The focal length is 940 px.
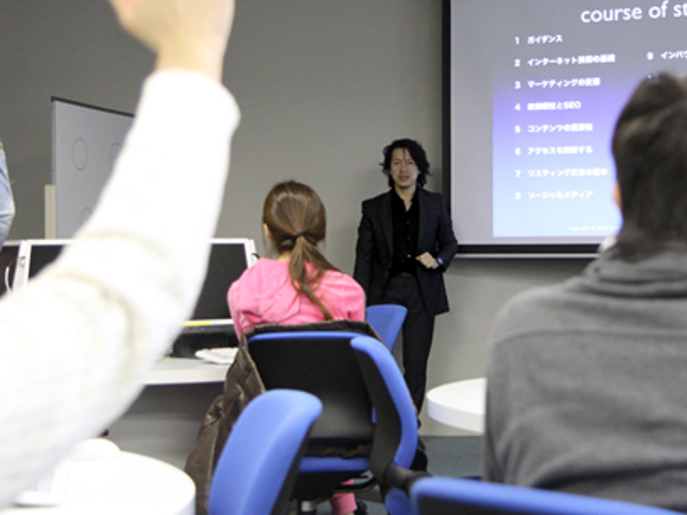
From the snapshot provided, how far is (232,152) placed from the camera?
6.04 meters

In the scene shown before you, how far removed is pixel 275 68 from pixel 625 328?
5.29 meters

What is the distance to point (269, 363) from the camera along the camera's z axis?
283cm

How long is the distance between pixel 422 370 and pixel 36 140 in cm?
291

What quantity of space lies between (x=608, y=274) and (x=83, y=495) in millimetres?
886

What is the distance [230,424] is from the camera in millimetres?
2788

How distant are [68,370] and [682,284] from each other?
0.67m

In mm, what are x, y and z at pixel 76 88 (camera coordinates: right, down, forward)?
(-1732, -1098, 6163)

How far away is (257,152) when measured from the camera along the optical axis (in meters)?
6.08

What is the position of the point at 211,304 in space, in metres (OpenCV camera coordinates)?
(-0.49, 0.18, 3.55)

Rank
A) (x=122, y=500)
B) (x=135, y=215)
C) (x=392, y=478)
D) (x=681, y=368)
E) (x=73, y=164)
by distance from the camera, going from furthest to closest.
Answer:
(x=73, y=164) > (x=392, y=478) > (x=122, y=500) > (x=681, y=368) > (x=135, y=215)

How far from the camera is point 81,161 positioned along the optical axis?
17.6ft

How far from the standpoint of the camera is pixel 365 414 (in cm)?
286

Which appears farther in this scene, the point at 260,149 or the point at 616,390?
the point at 260,149

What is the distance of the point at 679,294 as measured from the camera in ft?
3.22

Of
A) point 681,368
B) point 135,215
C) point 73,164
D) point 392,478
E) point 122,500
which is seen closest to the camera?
point 135,215

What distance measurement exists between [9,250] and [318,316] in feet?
5.01

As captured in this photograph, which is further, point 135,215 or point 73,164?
point 73,164

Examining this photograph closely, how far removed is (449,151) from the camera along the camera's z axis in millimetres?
5660

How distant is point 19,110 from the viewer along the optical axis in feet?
20.3

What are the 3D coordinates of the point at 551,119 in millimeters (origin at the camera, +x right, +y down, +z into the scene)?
(1224, -816, 5474)

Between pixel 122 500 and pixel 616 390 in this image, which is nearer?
pixel 616 390

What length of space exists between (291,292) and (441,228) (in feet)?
8.63
